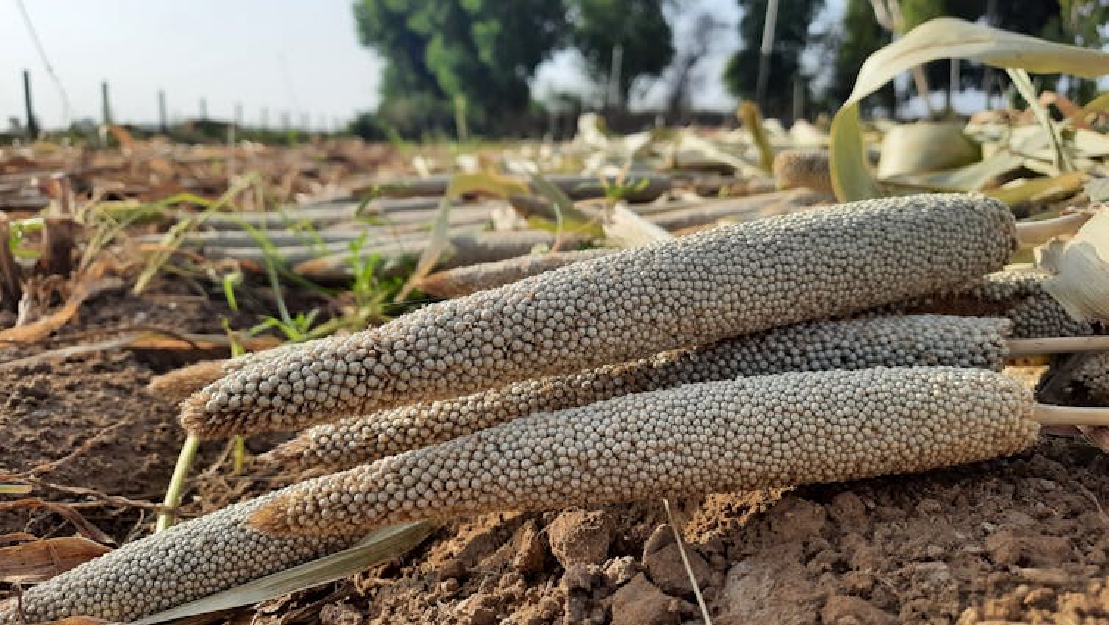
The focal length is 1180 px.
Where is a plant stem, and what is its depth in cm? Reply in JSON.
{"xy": [177, 483], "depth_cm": 39.0}
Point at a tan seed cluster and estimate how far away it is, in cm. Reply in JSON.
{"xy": [624, 312], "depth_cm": 30.4}
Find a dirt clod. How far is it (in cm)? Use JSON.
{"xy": [674, 565], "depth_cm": 29.2}
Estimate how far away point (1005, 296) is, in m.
0.358
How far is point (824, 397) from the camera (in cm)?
29.1
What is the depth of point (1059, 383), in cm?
34.7
